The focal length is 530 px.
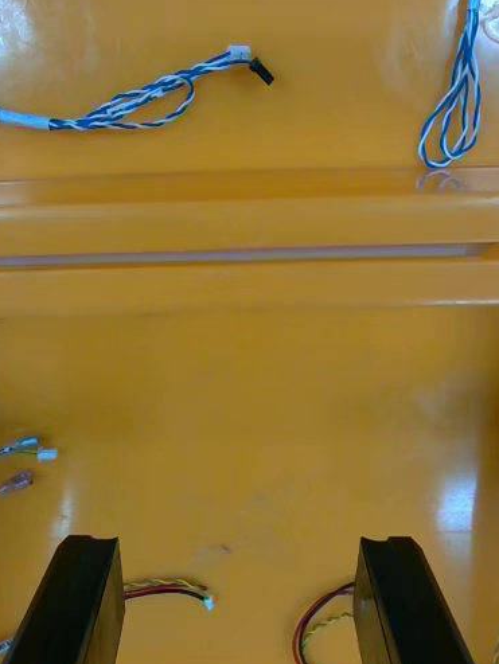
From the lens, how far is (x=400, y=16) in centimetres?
19.2

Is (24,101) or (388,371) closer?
(24,101)

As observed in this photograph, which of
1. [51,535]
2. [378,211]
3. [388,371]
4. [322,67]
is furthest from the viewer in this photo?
[51,535]

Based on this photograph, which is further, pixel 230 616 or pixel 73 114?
pixel 230 616

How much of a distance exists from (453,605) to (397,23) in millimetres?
282

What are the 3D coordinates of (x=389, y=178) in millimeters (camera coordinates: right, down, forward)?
(55, -60, 204)

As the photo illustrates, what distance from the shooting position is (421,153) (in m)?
0.209

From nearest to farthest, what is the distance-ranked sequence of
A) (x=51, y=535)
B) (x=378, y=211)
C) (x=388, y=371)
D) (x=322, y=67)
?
(x=378, y=211)
(x=322, y=67)
(x=388, y=371)
(x=51, y=535)

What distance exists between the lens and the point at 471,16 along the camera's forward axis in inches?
7.50

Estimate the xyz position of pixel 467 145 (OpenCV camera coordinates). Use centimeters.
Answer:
(8.7, -7.4, 20.8)

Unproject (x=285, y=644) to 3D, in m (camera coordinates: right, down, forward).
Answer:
(0.019, 0.167, 0.294)

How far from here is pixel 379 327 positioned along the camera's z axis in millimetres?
236

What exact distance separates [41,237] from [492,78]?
7.03 inches

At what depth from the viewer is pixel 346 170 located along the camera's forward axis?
0.694ft

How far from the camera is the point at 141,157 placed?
0.207 metres

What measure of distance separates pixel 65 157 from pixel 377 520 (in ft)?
0.727

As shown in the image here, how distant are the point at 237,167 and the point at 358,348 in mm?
95

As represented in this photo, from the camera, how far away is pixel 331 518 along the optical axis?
268 millimetres

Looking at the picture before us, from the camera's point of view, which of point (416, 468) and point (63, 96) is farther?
point (416, 468)

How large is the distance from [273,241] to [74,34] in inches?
4.61

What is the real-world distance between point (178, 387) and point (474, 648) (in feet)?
0.719

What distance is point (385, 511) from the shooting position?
26.8 cm

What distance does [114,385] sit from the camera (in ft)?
0.790
